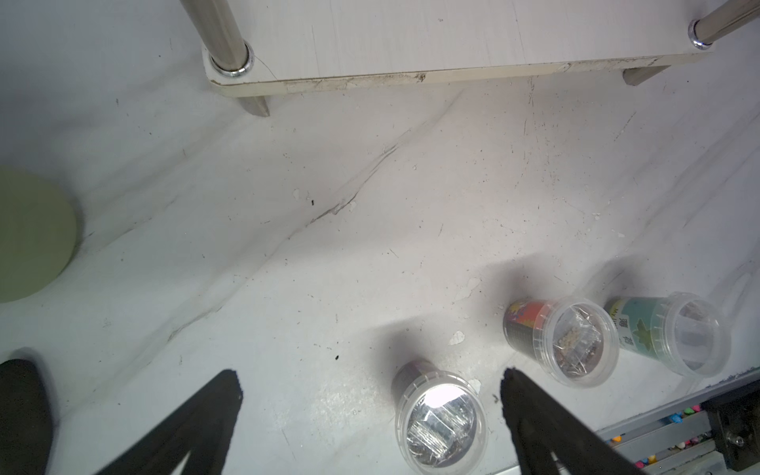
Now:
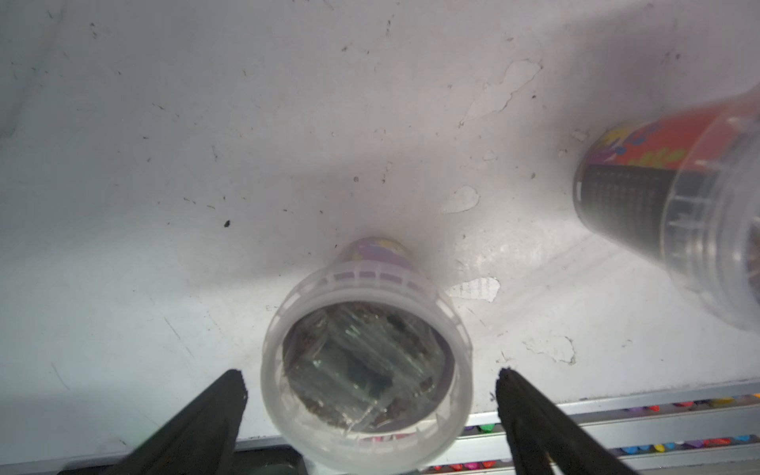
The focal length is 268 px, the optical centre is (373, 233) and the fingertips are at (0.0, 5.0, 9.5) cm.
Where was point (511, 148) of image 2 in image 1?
[474, 312]
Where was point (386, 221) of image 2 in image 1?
[423, 350]
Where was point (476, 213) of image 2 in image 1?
[464, 344]
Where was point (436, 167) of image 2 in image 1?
[444, 322]
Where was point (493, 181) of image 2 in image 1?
[469, 328]
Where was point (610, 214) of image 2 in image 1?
[519, 343]
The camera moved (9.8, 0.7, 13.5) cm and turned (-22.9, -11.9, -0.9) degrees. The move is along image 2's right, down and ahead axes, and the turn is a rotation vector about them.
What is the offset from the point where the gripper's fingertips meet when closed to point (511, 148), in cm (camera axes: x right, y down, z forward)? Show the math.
Match in image 1: (474, 312)
Lens distortion: small, but non-square pixels can throw off triangulation
Depth by eye: about 12.3 cm
Right of the camera: about 6.3 cm
Down from the camera: about -3.7 cm
Offset = (right, down, depth) - fingertips = (6.3, -3.7, 12.3) - (0.0, 5.0, 9.5) = (6.3, -8.7, 2.8) cm
Between the fingers? no
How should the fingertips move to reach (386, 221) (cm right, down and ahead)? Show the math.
Match in image 1: (423, 350)
Lens distortion: small
With the camera's turn undone = (423, 350) rotated by (22.9, 11.9, 0.9) degrees = (476, 240)
Parallax in x = 476 - 386 = 90 px
Pixels from centre = 476 - 373 = 103 px
Depth = (focal length * move right - pixels from centre * move ahead) / parallax = (268 * 9.8 - 103 * 13.5) / 90 = (2626.4 - 1390.5) / 90 = 1235.9 / 90 = 13.7 cm
Right of the camera = (x - centre x) * depth / focal length = (386 - 373) * 13.7 / 268 = 0.7 cm
Down from the camera = (y - centre y) * depth / focal length = (221 - 233) * 13.7 / 268 = -0.6 cm
Offset = (right, down, depth) - fingertips = (0.7, -0.6, 13.7) - (0.0, 5.0, 9.5) = (0.7, -5.6, 4.2) cm
Between the fingers? no
